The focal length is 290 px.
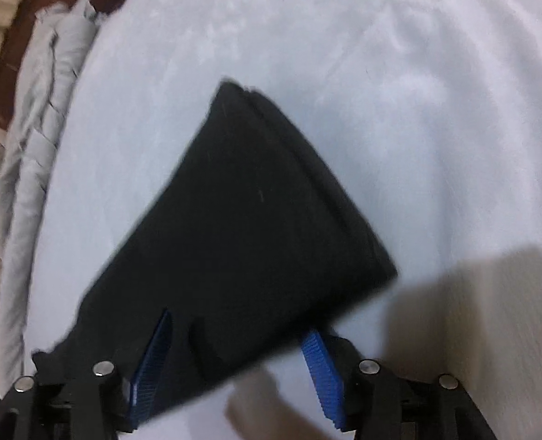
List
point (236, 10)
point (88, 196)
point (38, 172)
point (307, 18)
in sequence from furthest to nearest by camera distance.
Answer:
point (38, 172) → point (88, 196) → point (236, 10) → point (307, 18)

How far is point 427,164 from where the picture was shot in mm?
99

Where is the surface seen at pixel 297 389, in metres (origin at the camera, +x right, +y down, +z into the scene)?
(0.014, 0.075, 0.110)

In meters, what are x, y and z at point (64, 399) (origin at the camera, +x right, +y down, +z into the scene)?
(-0.056, 0.050, 0.052)

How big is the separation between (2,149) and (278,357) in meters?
2.362

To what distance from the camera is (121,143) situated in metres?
0.314

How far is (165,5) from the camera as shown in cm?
37.3

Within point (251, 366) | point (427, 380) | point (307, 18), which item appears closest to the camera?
point (427, 380)

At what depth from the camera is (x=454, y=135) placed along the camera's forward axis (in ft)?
0.307

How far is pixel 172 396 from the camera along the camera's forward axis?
0.153 m

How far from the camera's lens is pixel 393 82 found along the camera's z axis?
0.371 feet

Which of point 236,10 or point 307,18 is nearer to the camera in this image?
point 307,18

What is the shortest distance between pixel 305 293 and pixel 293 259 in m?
0.015

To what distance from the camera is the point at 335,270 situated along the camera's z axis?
0.106 meters

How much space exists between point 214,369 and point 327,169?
0.117 metres

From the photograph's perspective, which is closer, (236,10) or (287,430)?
(287,430)

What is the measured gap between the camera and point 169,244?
6.92 inches

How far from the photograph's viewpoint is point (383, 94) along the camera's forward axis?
116 mm

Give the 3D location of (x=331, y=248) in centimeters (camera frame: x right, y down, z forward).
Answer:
(2.3, 1.1, 10.8)

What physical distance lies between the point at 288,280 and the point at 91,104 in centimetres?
68.4

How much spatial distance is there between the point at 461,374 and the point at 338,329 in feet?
0.179

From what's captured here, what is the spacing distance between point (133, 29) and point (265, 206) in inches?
25.49
